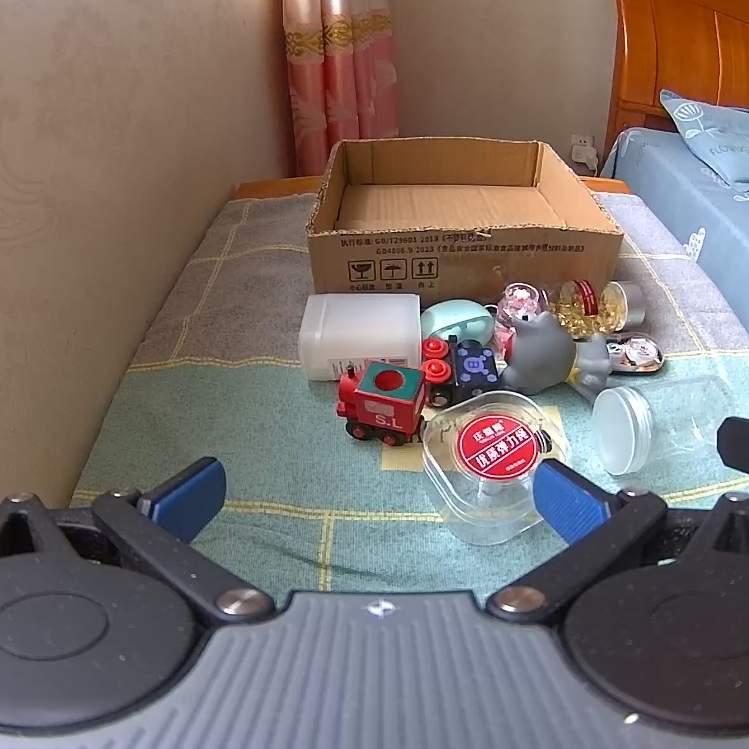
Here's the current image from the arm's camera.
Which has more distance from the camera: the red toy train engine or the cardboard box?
The cardboard box.
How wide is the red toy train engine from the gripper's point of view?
5.1 centimeters.
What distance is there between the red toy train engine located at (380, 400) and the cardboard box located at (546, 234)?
18.6 centimeters.
